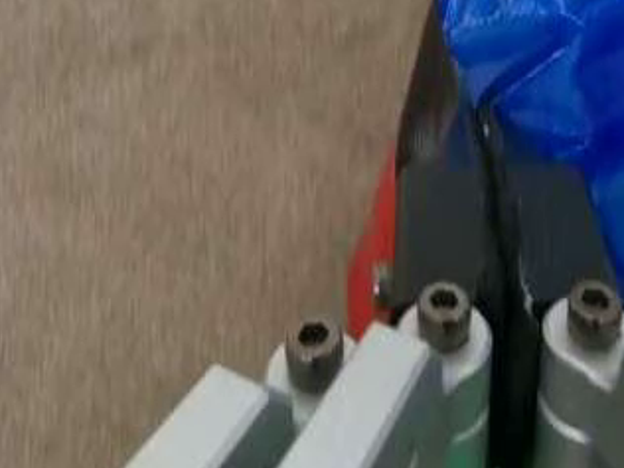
**Say the depth of point 465,378. (Unit: cm) A rough figure will do. Reply in plain English.**
Seen from the camera, point 465,378 lies at a depth of 9 cm.

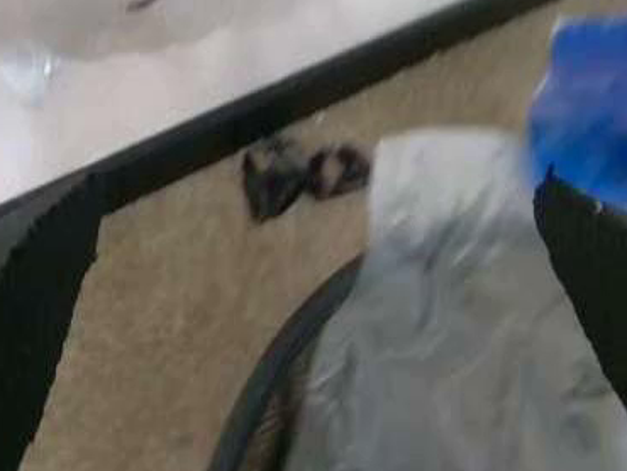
**Say the depth of point 416,36. (Unit: cm) A rough figure will do. Reply in plain English.**
Seen from the camera, point 416,36 lies at a depth of 54 cm.

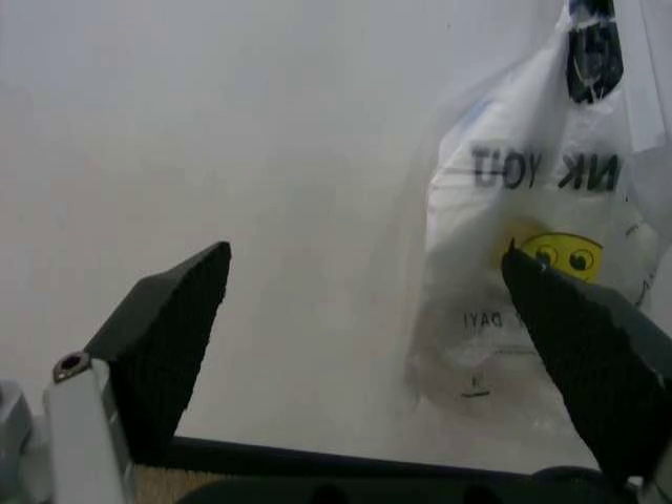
**Say the depth of point 466,250. (Unit: cm) A rough figure will do. Reply in plain English.**
Seen from the camera, point 466,250 lies at a depth of 42 cm.

